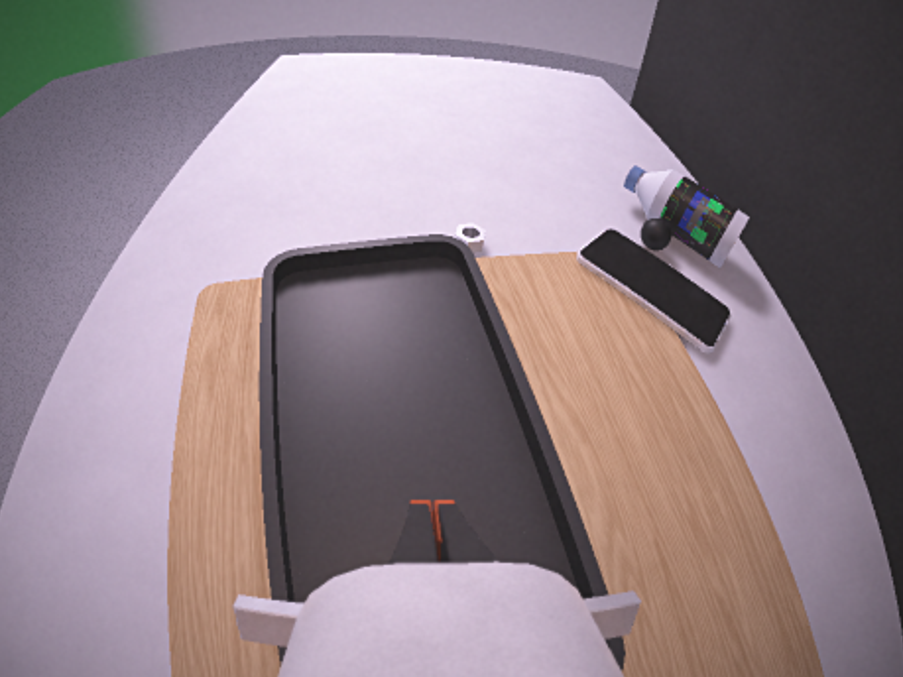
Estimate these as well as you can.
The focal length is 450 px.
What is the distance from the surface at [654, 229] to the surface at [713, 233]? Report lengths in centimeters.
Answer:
6.6
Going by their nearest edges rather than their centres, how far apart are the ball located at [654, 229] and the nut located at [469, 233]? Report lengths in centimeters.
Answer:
16.8
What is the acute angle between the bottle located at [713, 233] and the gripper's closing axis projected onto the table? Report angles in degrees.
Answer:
47
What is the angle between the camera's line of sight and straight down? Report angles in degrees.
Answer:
39
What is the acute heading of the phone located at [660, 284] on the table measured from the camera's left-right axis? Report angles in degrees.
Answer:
44
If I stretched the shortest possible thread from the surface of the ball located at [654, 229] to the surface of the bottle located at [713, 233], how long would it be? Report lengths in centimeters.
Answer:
0.9
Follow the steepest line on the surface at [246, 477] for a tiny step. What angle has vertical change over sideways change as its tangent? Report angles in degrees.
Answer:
0
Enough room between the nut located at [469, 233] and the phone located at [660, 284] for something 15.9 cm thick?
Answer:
Nope.
